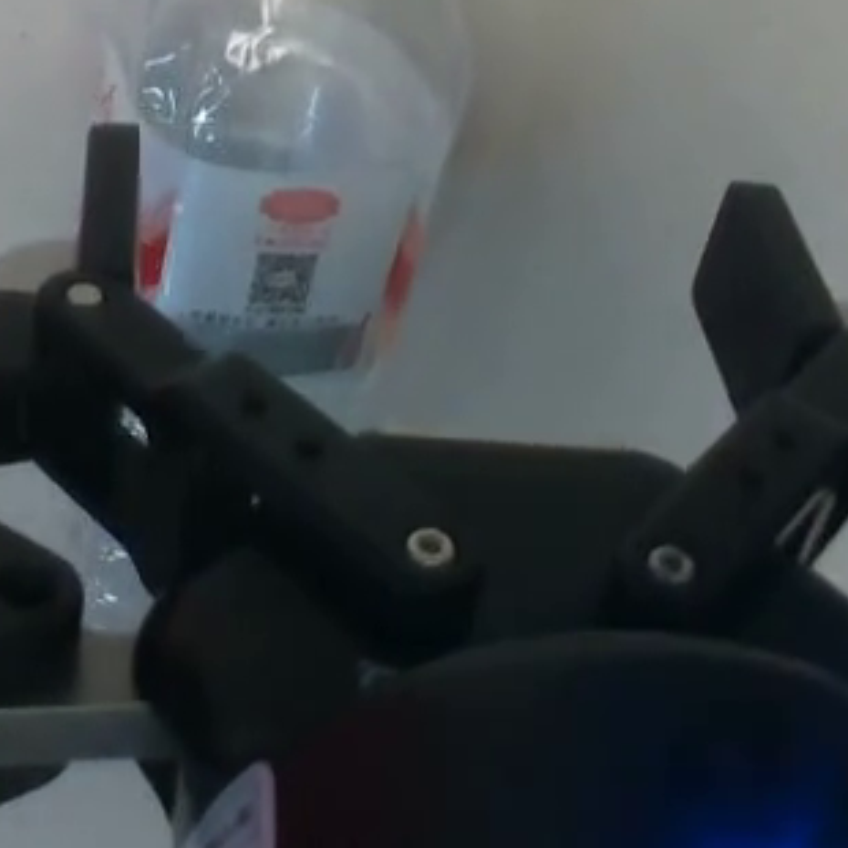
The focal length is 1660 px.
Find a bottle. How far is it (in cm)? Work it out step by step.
Location: (291, 67)
Edges: (140, 4), (466, 101)
Size in the image = √((466 - 140)² + (101 - 4)²) = 340 px
Physical size ≈ 5.9 cm
Distance from the camera = focal length × physical size / size in the image = 1660 × 5.9 / 340 = 28.8 cm
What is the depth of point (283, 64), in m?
0.27
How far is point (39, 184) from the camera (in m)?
0.35
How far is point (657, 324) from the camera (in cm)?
38.9
